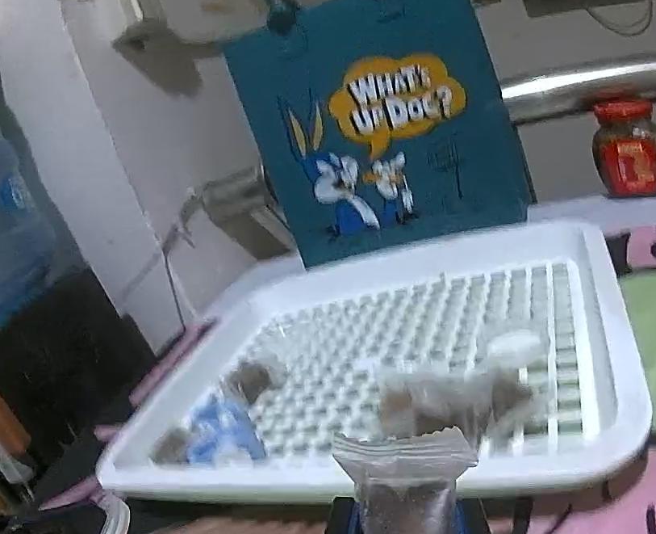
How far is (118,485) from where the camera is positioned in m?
0.256

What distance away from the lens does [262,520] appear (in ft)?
0.766

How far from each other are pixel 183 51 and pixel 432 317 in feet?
2.088

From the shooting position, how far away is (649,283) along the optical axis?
28.7cm

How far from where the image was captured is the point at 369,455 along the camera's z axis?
129 mm

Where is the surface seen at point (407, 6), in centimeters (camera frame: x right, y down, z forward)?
(6.7, -26.4, 44.4)

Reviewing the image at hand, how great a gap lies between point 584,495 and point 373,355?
0.175m

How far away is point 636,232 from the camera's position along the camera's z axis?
0.354 metres

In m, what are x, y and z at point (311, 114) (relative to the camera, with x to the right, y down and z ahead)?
(-0.022, -0.169, 0.530)

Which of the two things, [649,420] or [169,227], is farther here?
[169,227]

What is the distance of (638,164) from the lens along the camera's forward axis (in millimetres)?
429

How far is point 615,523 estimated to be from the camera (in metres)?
0.146

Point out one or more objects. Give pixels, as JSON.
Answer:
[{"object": "small clear sachet", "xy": [403, 501]}]

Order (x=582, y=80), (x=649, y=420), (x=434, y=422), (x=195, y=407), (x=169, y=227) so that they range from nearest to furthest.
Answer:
(x=649, y=420) → (x=434, y=422) → (x=195, y=407) → (x=582, y=80) → (x=169, y=227)

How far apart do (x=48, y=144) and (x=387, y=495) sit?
0.706m

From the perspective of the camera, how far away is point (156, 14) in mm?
619

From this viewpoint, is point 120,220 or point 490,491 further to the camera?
point 120,220

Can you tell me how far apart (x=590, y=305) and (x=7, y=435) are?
1.893ft
